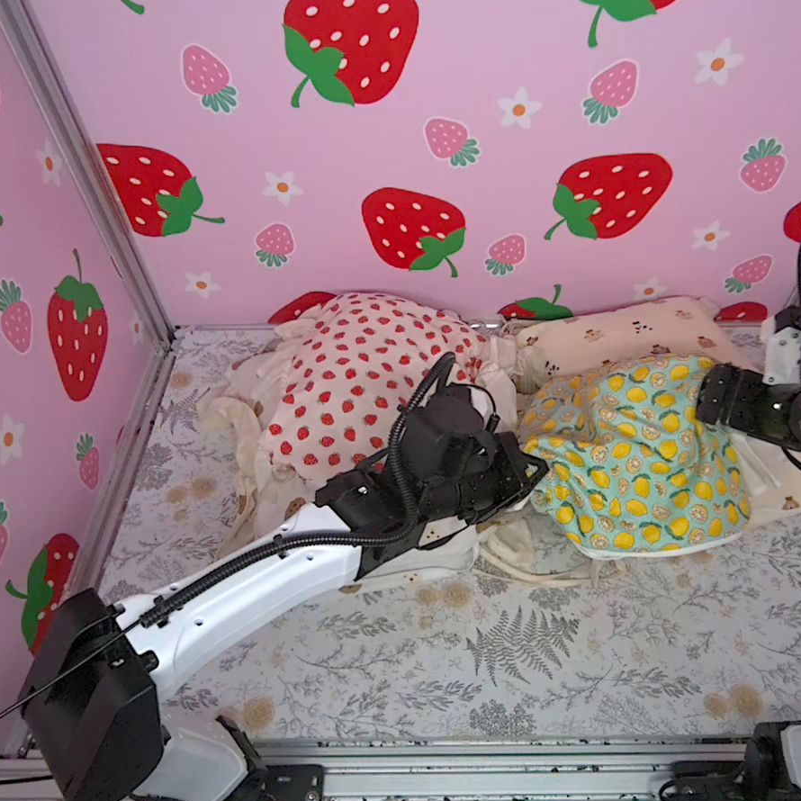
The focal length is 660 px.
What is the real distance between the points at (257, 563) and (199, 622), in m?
0.059
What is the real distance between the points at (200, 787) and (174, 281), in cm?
85.0
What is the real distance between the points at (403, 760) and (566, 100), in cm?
91.3
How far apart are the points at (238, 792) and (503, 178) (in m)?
0.888
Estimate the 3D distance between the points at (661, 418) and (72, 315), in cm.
85.5
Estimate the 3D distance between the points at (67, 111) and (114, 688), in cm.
83.6
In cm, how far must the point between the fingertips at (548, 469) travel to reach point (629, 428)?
10.6
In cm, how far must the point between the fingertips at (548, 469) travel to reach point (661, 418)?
14.8
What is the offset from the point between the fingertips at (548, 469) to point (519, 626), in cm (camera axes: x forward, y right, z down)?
13.6, -1.7, 22.9
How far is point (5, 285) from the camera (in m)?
0.834
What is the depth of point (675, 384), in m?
0.784
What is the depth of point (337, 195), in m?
1.083
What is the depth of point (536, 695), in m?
0.833
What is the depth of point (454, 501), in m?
0.636
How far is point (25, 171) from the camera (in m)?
0.913
